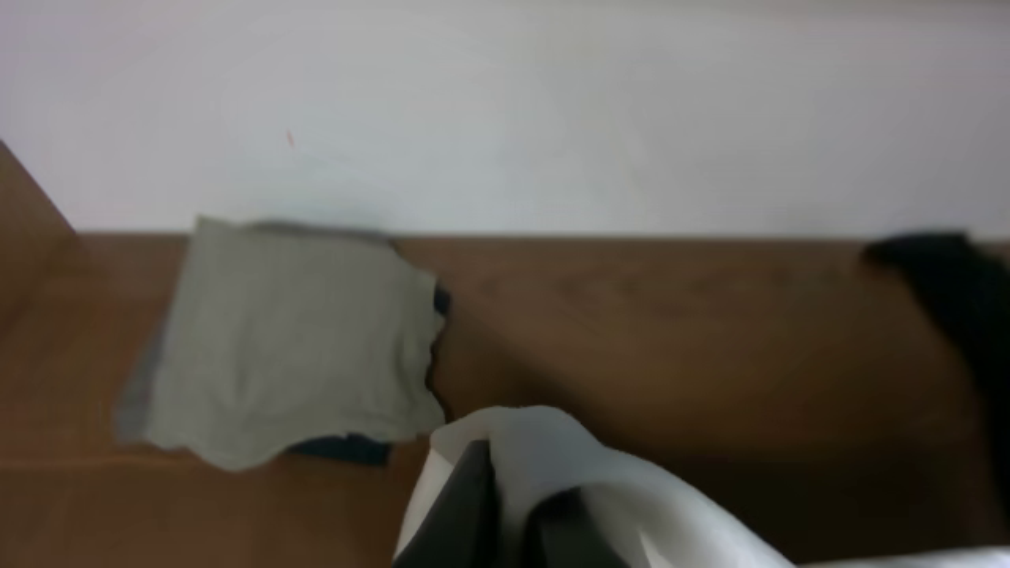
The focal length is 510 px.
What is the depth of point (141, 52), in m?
0.564
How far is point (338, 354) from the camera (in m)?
0.543
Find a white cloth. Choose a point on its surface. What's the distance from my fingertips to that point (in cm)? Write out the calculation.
Where the fingertips would meet: at (503, 466), depth ≈ 9.5 cm
White cloth: at (303, 328), depth ≈ 55.6 cm
Ahead = object depth − fingertip depth = 55.6 − 9.5 = 46.1 cm
Right of the fingertips ≈ -22.2 cm
Down from the fingertips ≈ 1.4 cm
Total distance = √(ahead² + right² + down²) = √(46.1² + (-22.2)² + 1.4²) = 51.2 cm
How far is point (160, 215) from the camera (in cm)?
73.6
